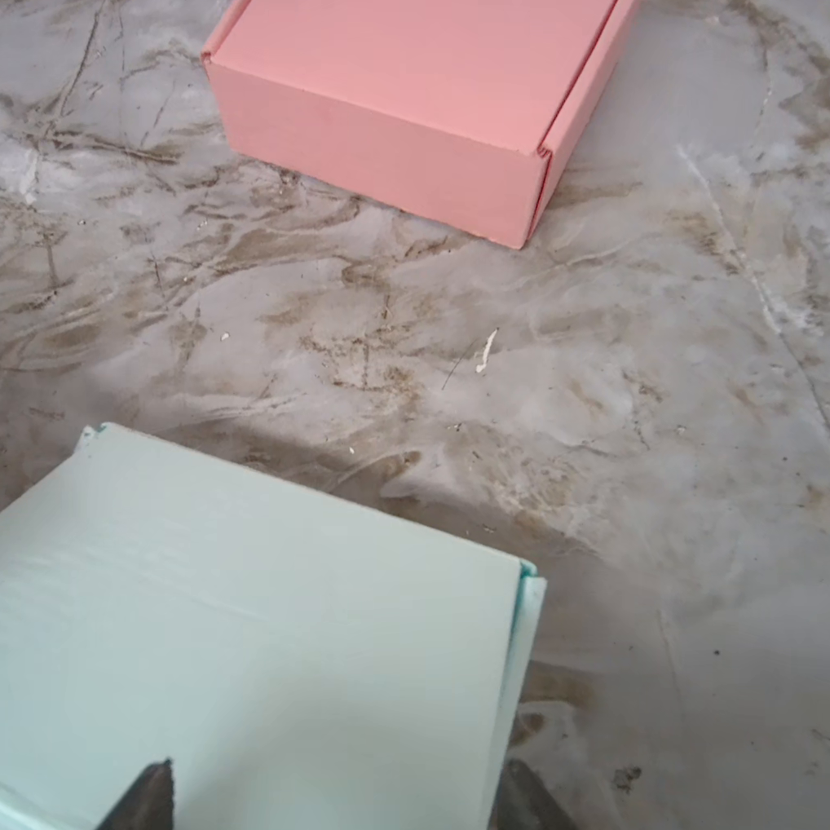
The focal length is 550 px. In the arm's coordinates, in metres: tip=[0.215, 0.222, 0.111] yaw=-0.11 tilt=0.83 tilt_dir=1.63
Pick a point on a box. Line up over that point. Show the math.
Box: at (199, 657)
Spot straight below the gripper: (339, 782)
Offset right in the image: about -0.032 m
Offset up in the image: about 0.023 m
Image right, in the arm's axes = (cos(yaw), sin(yaw)) = (cos(-0.11), sin(-0.11)) = (0.994, -0.110)
Image up, in the arm's axes = (-sin(yaw), cos(yaw)) = (0.110, 0.994)
Move = offset right * image right + offset up * image up = -0.032 * (0.994, -0.110) + 0.023 * (0.110, 0.994) = (-0.029, 0.026) m
Goal = tip + move = (0.215, 0.222) + (-0.029, 0.026) = (0.186, 0.248) m
Distance to move = sqrt((-0.029)^2 + 0.026^2) = 0.039 m
Lined up already (within 0.02 m)? 0.039 >= 0.02, so no
